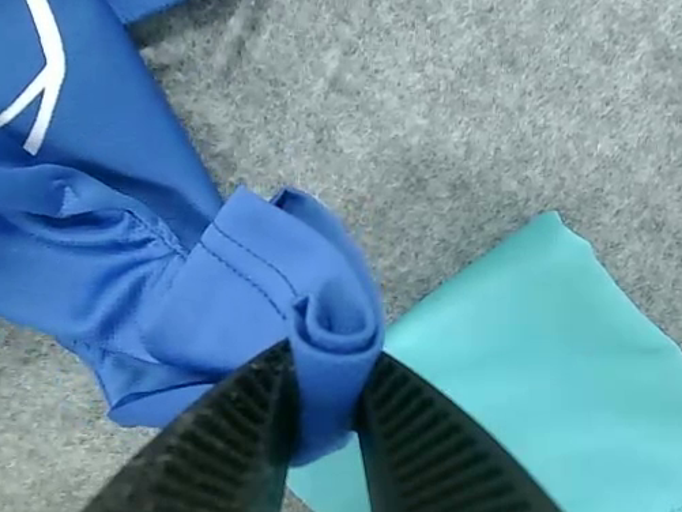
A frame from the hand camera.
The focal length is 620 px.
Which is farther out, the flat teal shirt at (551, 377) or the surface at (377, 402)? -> the flat teal shirt at (551, 377)
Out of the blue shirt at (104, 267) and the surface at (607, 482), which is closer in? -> the blue shirt at (104, 267)
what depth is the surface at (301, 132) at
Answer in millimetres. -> 215 millimetres
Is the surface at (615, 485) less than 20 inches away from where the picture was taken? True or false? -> true
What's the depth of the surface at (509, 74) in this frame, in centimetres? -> 21.8 centimetres
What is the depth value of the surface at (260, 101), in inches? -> 8.3 inches
